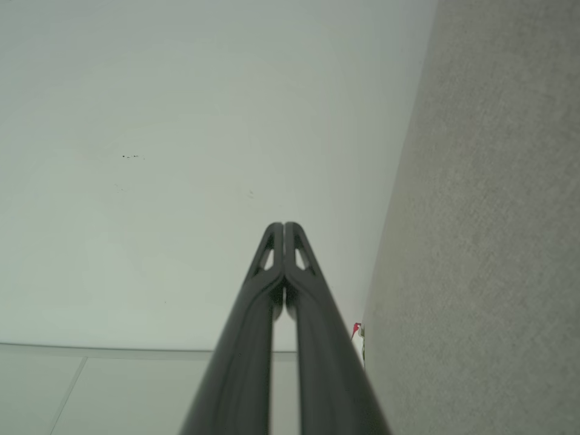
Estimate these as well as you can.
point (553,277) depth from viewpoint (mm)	160
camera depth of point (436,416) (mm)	278
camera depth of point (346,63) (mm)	501
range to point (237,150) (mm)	599
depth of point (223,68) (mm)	513
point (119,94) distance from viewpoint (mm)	533
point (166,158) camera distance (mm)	607
